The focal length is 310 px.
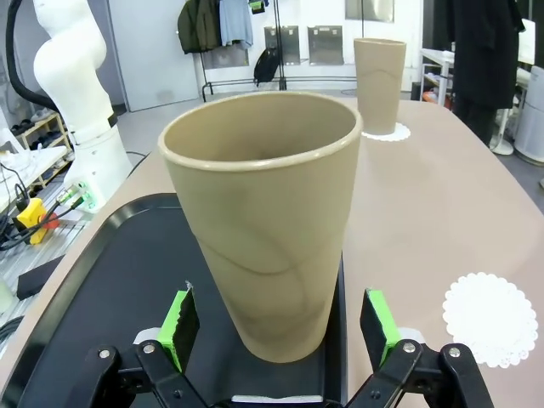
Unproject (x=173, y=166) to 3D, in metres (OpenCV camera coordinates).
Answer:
(-0.036, -0.017, 0.105)

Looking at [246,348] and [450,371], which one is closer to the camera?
[450,371]

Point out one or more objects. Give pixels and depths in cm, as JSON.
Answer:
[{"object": "free doily", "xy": [490, 315], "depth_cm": 20.2}, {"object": "cup", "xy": [261, 218], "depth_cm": 10.5}]

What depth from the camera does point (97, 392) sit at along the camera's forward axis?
2.70 inches

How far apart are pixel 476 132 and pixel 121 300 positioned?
7.032 ft

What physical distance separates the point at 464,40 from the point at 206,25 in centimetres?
275.2

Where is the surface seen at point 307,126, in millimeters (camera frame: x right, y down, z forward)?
(17, -46, 156)

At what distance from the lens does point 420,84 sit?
9.042ft

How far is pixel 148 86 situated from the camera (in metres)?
3.687

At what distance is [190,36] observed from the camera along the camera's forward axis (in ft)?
10.218

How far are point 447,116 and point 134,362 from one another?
2.212ft

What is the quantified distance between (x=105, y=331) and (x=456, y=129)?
0.620 meters

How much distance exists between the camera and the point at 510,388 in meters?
0.149

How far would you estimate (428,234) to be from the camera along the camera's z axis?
288 mm

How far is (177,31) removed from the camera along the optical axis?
3.232 metres

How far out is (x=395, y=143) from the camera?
1.502 feet

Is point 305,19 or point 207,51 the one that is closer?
point 305,19

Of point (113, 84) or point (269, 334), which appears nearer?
point (269, 334)
